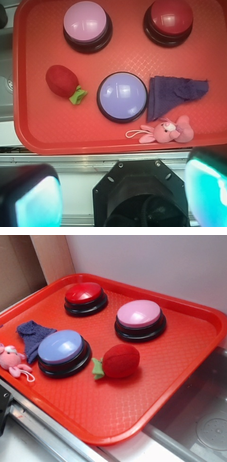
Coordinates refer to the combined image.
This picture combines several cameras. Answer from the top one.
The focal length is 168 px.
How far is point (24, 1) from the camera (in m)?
0.286
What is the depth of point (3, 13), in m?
0.291
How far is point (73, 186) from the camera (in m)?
0.286
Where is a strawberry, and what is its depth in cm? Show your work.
Position in the image: (61, 81)
Opposite edges: (47, 70), (83, 97)
Span in the image = √((83 − 47)² + (97 − 70)²) = 45 px
Actual span ≈ 6.9 cm
Distance = focal length × actual span / span in the image = 168 × 6.9 / 45 = 25.8 cm
